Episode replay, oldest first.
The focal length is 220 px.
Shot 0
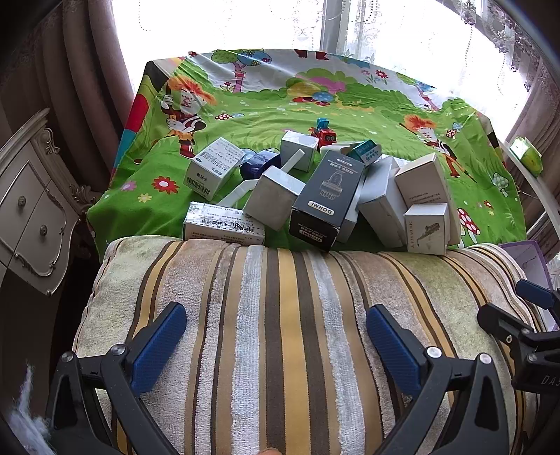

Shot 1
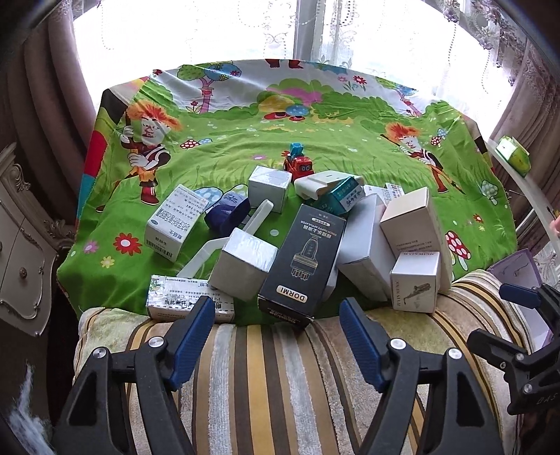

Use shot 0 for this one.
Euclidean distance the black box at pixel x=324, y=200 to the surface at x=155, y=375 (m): 0.152
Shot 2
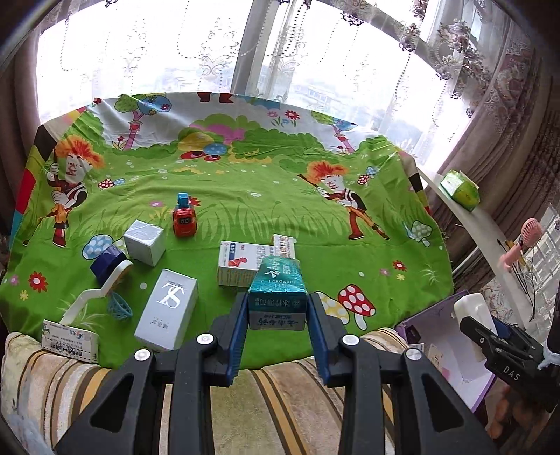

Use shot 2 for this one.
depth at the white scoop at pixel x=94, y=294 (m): 0.167
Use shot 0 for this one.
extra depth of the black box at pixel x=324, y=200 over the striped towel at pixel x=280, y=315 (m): 0.051
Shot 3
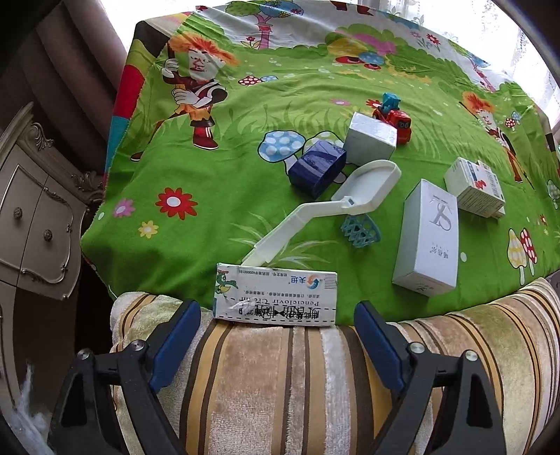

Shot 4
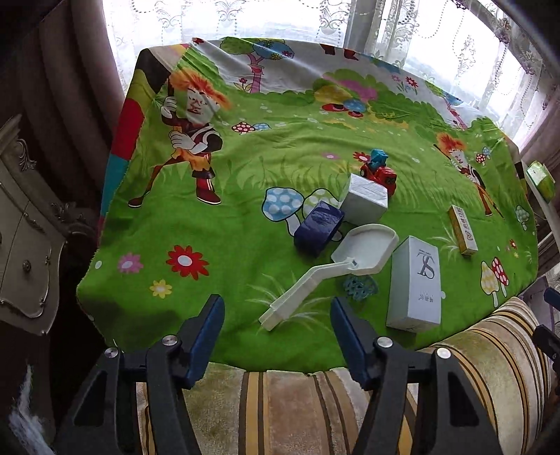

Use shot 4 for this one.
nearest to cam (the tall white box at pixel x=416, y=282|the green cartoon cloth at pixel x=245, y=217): tall white box
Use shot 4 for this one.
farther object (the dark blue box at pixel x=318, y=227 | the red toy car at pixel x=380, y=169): red toy car
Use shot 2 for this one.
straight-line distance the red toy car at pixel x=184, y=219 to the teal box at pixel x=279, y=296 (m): 0.219
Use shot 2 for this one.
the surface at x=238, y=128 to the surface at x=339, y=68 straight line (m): 0.374
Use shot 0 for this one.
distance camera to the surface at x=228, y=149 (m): 0.235
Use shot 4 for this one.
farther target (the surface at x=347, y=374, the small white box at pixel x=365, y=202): small white box at pixel x=365, y=202
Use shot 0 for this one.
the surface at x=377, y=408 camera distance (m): 0.065
